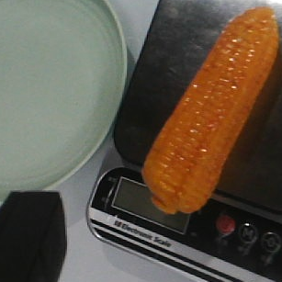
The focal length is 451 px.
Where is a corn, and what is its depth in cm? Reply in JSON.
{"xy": [215, 110], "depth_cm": 25.5}
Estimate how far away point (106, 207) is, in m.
0.311
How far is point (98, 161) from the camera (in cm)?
34.5
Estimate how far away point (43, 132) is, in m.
0.356
